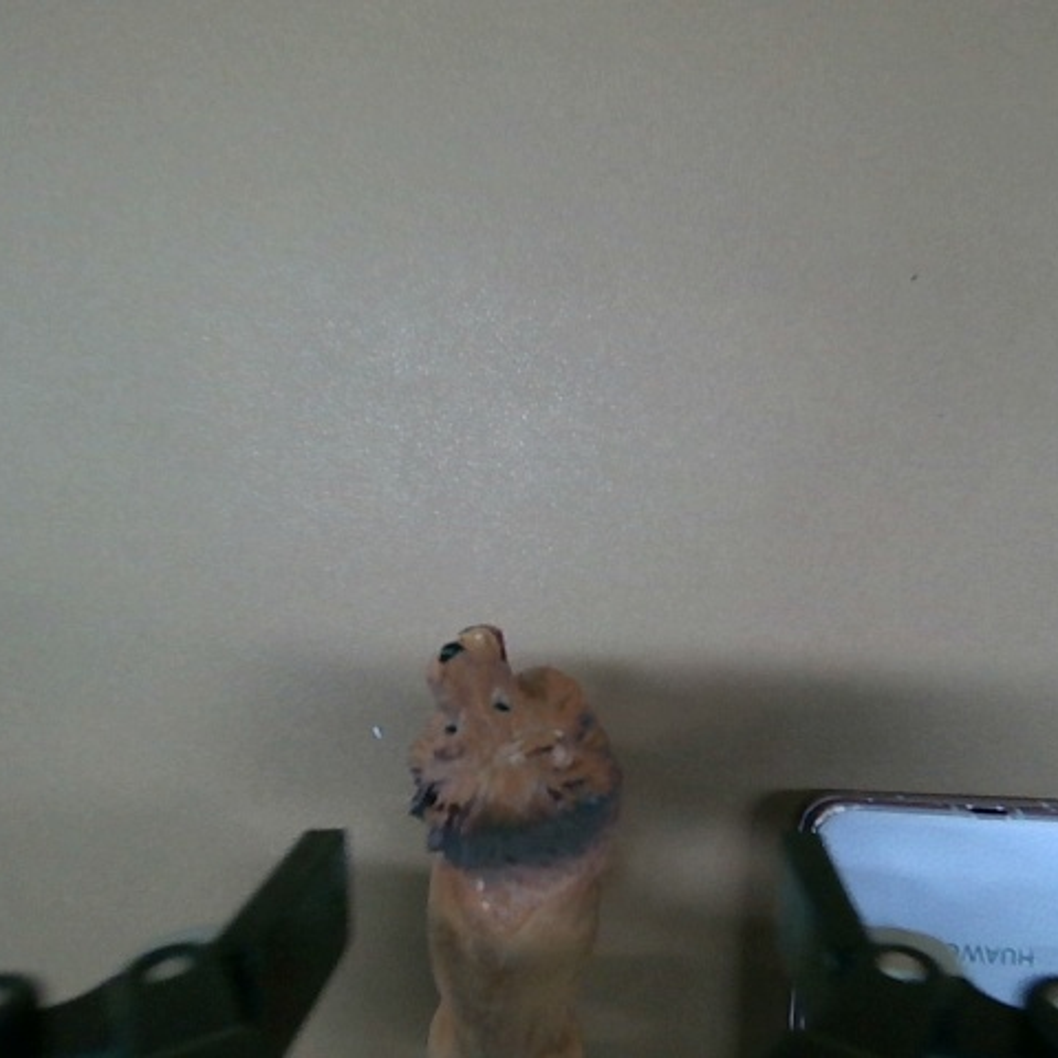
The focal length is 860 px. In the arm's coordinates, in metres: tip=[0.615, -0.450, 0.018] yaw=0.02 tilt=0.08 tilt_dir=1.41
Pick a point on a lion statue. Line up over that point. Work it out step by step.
Lion statue: at (505, 849)
Where the gripper would land: (563, 861)
Offset right in the image ≈ -0.006 m
Offset up in the image ≈ 0.016 m
Image right, in the arm's axes = (cos(yaw), sin(yaw)) = (cos(0.02), sin(0.02)) = (1.000, 0.020)
Image up, in the arm's axes = (-sin(yaw), cos(yaw)) = (-0.020, 1.000)
Move = offset right × image right + offset up × image up = -0.006 × (1.000, 0.020) + 0.016 × (-0.020, 1.000) = (-0.006, 0.016) m
Target = tip + move = (0.615, -0.450) + (-0.006, 0.016) = (0.609, -0.434) m
Length of the move = √((-0.006)² + 0.016²) = 0.017 m
Lined up before the move (within 0.02 m)? 0.017 < 0.02, so yes
